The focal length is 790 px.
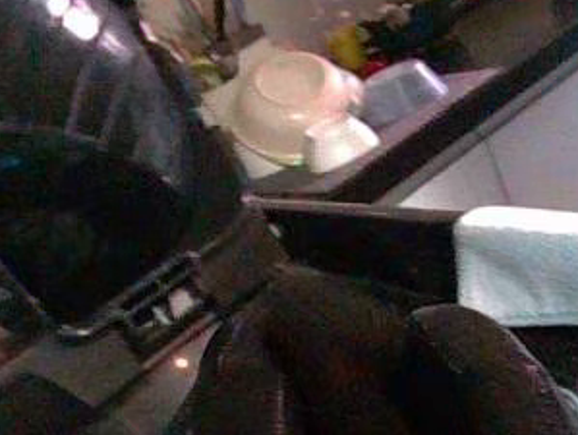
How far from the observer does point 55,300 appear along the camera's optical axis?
14.37 inches

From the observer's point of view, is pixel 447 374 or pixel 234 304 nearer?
pixel 447 374

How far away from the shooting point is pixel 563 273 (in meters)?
0.29

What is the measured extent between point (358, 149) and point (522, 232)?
0.67m

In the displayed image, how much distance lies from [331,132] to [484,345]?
36.46 inches

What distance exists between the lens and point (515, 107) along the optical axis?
94.0 cm

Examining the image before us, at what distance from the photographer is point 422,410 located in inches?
3.08

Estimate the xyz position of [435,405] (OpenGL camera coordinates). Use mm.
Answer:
(14, -18, -76)

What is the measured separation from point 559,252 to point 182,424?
24.9 centimetres

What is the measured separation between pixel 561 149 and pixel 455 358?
3.103 feet

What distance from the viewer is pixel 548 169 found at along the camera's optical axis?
953 mm

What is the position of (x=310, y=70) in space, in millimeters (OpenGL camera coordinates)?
(29, 191, -1042)

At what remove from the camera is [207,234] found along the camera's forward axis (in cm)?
39.8

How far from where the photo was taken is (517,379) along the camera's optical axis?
72 millimetres

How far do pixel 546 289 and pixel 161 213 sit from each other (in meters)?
0.18

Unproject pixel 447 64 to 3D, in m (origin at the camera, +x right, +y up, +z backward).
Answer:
(0.224, 0.213, -1.113)

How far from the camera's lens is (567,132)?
96.1 centimetres

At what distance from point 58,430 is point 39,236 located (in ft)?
0.31

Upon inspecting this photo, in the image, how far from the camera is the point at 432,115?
93.9cm
